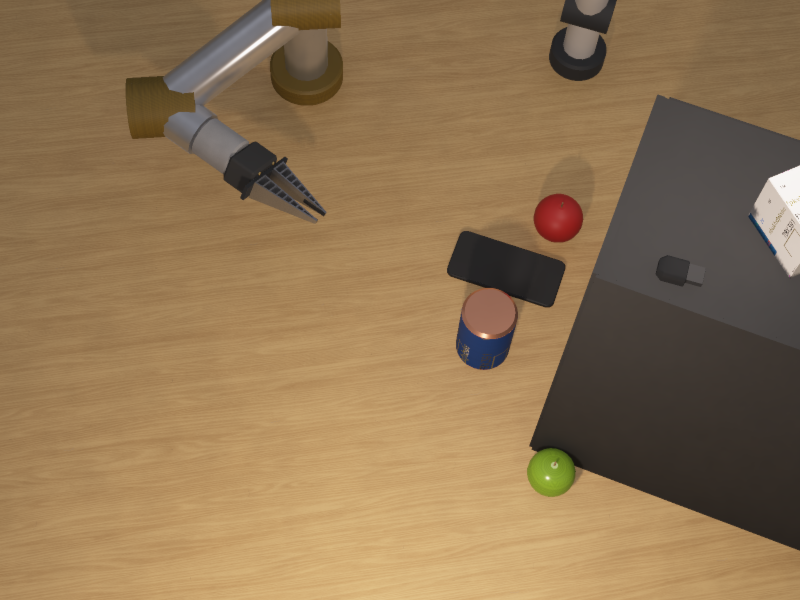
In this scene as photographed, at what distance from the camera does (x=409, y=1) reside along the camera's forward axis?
2.045 m

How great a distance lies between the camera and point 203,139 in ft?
5.708

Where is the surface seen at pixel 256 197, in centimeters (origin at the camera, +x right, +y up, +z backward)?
(-19.2, 13.7, -173.3)

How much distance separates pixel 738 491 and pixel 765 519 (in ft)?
0.244

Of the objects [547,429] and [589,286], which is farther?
[547,429]

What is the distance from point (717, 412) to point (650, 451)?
0.569 ft

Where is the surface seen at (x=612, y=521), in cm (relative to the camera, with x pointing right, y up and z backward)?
(27.6, -28.8, -167.9)

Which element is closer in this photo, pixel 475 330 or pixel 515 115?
pixel 475 330

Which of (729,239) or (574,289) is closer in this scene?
(729,239)

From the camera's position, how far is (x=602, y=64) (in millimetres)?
1982

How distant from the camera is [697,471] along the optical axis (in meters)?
1.578

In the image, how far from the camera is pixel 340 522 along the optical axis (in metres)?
1.665

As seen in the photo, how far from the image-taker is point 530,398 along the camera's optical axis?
1.751 meters

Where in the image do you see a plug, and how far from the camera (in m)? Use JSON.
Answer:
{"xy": [679, 271], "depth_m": 1.260}

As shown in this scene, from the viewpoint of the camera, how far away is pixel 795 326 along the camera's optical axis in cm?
125.6

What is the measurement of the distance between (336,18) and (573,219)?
430 mm

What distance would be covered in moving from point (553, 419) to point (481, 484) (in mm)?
153

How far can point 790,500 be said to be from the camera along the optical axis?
1549 millimetres

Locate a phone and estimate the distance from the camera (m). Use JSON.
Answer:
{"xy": [506, 268], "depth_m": 1.830}
